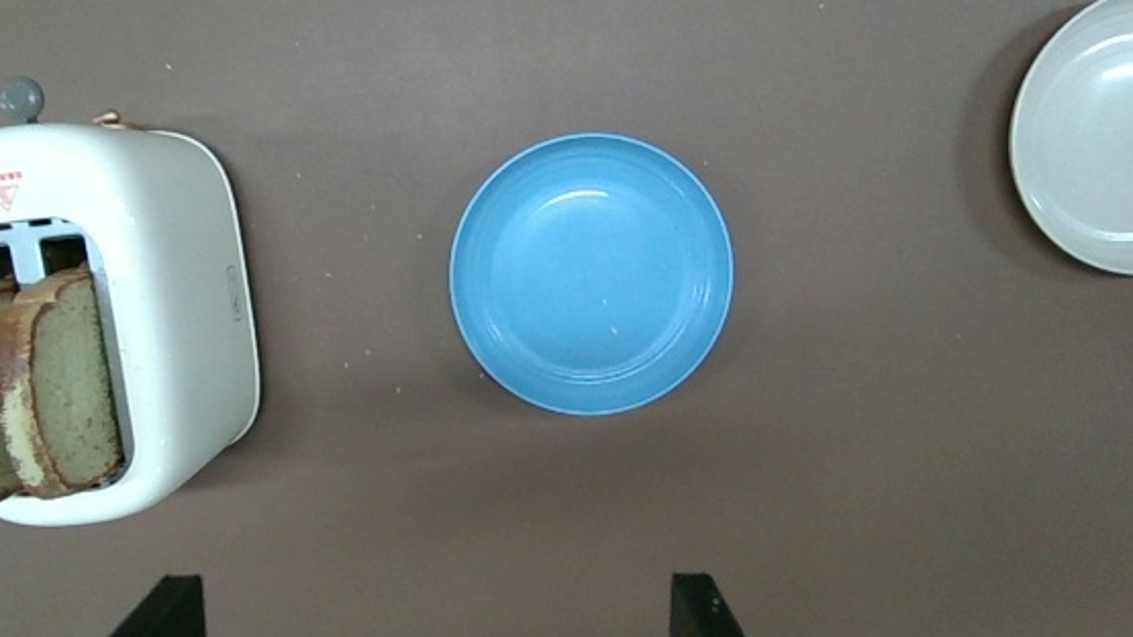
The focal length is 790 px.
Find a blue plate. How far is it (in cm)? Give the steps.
Location: (590, 274)
Edge pixels: (450, 274), (731, 274)
Span in pixels = 731 − 450 = 281 px
Physical span ≈ 19.8 cm
Distance = focal length × physical span ÷ span in pixels = 790 × 19.8 ÷ 281 = 55.7 cm
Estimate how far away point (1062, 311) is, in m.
0.58
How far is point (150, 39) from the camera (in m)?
0.56
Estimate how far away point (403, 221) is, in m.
0.57
